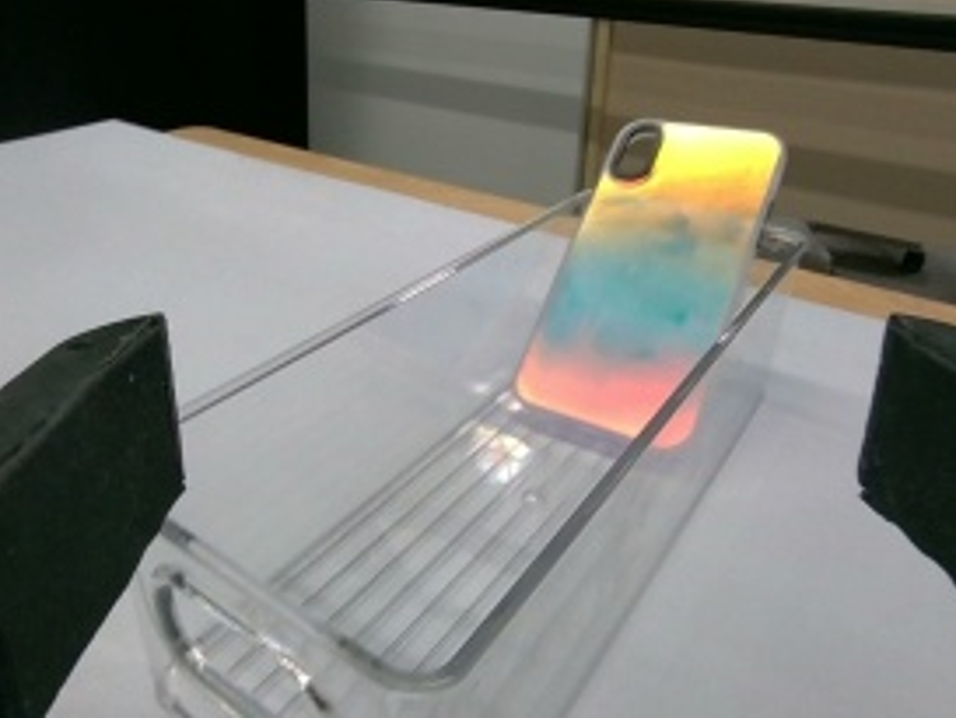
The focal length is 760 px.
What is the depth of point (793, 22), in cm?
100.3
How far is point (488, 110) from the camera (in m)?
1.663
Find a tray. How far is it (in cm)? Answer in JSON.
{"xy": [404, 558], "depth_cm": 23.8}
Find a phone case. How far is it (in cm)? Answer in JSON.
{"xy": [649, 281], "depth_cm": 31.1}
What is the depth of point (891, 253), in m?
1.849
